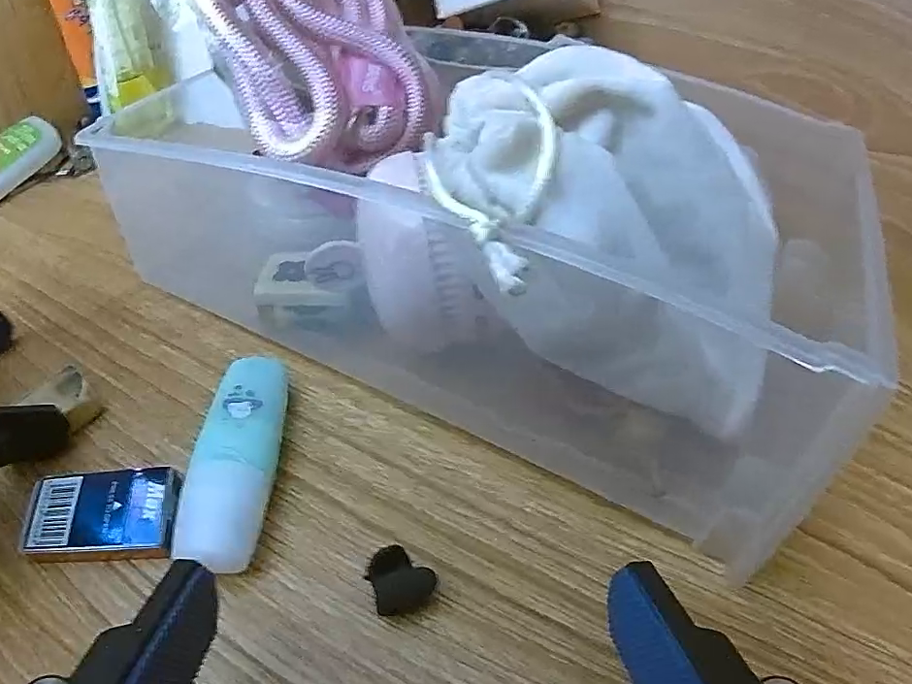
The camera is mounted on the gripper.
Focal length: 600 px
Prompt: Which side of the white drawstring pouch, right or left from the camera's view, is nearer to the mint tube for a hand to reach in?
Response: Left

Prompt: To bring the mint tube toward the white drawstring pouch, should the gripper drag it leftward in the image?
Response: No

